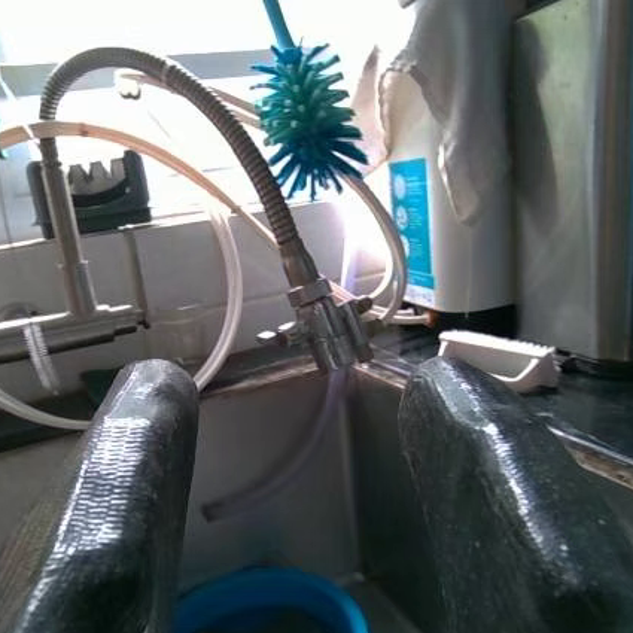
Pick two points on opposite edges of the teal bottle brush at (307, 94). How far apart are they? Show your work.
Actual size ≈ 4.7 cm
Edges: (258, 106), (336, 88)
Size in pixels = √((336 − 258)² + (106 − 88)²) = 80 px
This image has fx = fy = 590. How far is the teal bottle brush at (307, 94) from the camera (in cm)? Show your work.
Distance from the camera = focal length × actual size / size in pixels = 590 × 4.7 / 80 = 34.7 cm
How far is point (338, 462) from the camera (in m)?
0.518
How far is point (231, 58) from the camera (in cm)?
48.5
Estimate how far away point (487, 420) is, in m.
0.077
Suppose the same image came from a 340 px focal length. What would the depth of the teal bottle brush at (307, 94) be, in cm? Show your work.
Distance from the camera = focal length × actual size / size in pixels = 340 × 4.7 / 80 = 20.0 cm
